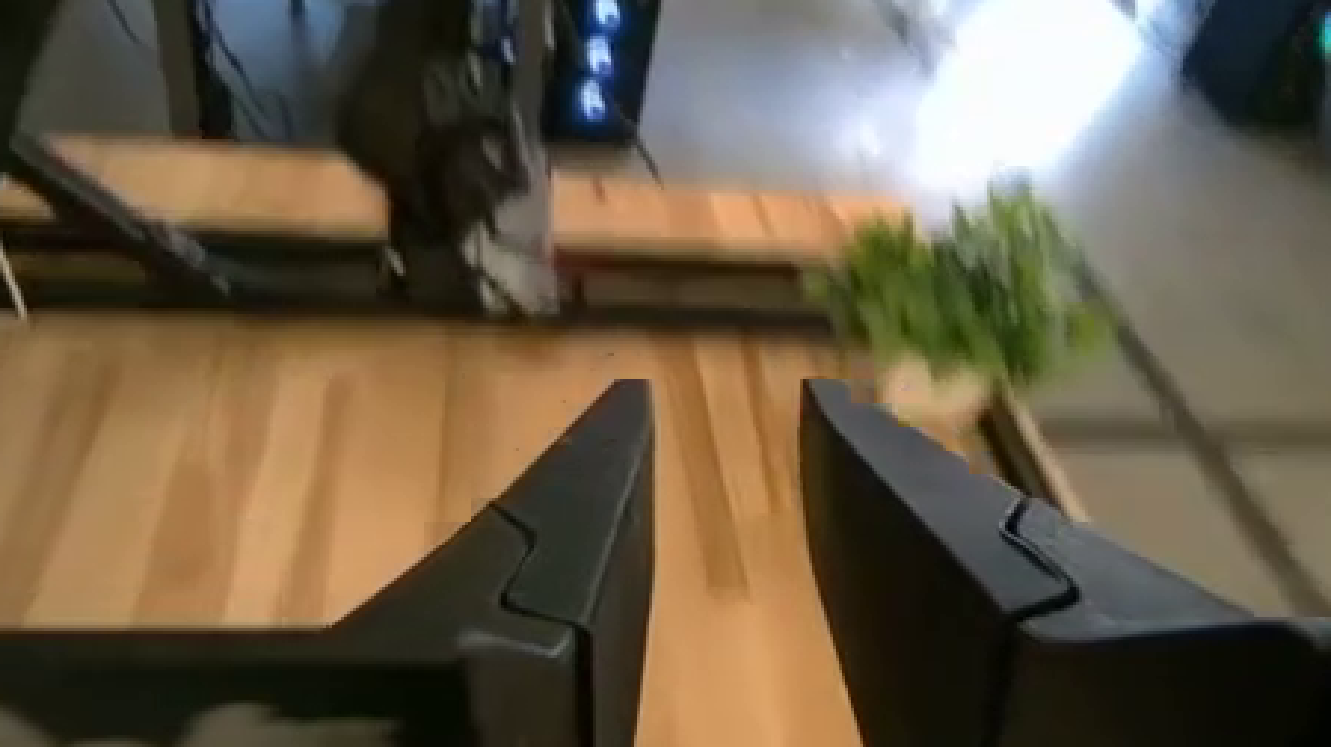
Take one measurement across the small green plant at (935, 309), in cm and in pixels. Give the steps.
Actual size ~ 13.7 cm
Opposite edges: (862, 343), (1070, 249)
Apparent size = sqrt((1070 - 862)**2 + (343 - 249)**2) = 228 px
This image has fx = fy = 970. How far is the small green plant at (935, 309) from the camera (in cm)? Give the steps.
Distance = focal length * actual size / apparent size = 970 * 13.7 / 228 = 58.3 cm
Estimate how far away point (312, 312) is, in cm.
61.9
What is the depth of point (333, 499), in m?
0.519
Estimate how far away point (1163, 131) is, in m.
3.069
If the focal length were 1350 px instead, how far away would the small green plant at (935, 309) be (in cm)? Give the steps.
Distance = focal length * actual size / apparent size = 1350 * 13.7 / 228 = 81.1 cm
